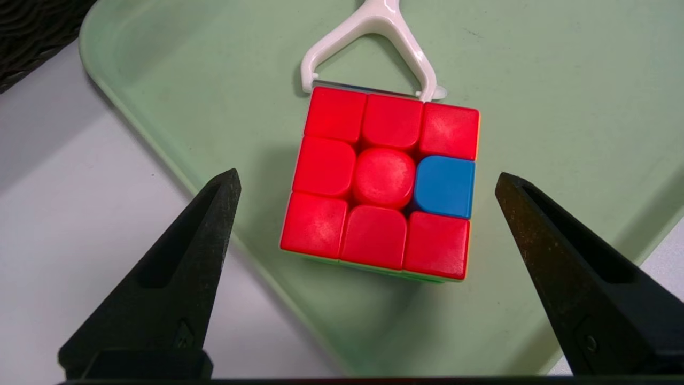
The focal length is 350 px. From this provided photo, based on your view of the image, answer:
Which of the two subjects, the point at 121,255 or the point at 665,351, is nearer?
the point at 665,351

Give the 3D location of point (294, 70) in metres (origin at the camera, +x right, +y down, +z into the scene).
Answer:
(-0.025, -0.065, 0.179)

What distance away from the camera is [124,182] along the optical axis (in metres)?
0.168

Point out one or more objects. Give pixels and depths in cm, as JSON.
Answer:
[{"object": "multicoloured puzzle cube", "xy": [381, 184], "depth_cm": 10.4}]

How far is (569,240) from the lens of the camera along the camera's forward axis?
3.50 inches

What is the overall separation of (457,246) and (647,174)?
128 mm

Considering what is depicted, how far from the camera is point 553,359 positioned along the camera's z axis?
0.140 m

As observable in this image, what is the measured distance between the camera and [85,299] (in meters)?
0.156

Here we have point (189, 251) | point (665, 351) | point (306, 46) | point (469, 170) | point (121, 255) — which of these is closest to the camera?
point (665, 351)

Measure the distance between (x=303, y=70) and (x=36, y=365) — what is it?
179 mm

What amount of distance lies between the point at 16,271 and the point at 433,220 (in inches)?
7.49

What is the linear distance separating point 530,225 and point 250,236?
0.375ft

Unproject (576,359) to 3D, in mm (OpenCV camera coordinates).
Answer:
(56, 39, 81)

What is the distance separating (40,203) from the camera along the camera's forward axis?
0.548ft

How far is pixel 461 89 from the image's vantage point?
6.81 inches

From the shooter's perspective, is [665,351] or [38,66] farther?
[38,66]

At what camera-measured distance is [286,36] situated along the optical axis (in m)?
0.184

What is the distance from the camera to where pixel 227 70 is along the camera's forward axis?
180 millimetres
